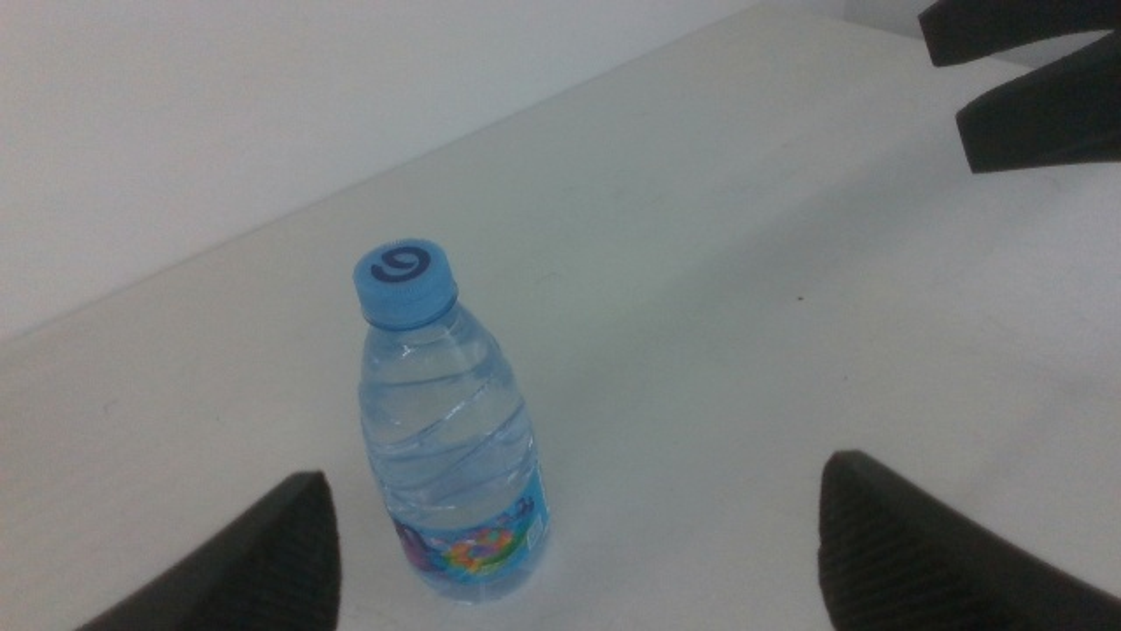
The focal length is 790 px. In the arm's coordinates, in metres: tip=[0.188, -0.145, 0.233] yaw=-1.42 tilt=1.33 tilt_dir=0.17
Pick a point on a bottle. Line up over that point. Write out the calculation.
Bottle: pixel (449, 437)
Going straight down, the gripper lands: below the picture
Error right in the picture ≈ -0.056 m
Error up in the picture ≈ 0.123 m
Picture right, in the arm's axes = (cos(yaw), sin(yaw)) = (cos(-1.42), sin(-1.42)) = (0.150, -0.989)
Picture up, in the arm's axes = (-sin(yaw), cos(yaw)) = (0.989, 0.150)
Move = error right * picture right + error up * picture up = -0.056 * (0.150, -0.989) + 0.123 * (0.989, 0.150) = (0.113, 0.074) m
New position = tip + move = (0.188, -0.145) + (0.113, 0.074) = (0.301, -0.071) m
Length of the move = sqrt(0.113^2 + 0.074^2) = 0.135 m
Lined up to begin with (within 0.02 m)? 0.135 >= 0.02, so no
